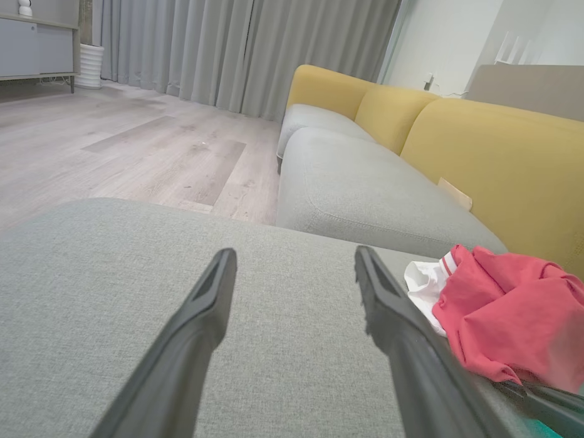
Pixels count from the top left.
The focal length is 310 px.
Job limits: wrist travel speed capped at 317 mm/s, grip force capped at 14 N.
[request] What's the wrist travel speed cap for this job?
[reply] The wrist travel speed is capped at 317 mm/s.
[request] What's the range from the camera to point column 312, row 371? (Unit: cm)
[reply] 24 cm
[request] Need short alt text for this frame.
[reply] Gripper over a grey seat in a living room
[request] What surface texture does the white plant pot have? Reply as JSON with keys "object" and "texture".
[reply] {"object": "white plant pot", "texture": "ribbed"}
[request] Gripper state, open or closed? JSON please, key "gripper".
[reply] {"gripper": "open"}
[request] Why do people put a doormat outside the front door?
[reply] It lets people wipe dirt and water off their shoes before they come in.
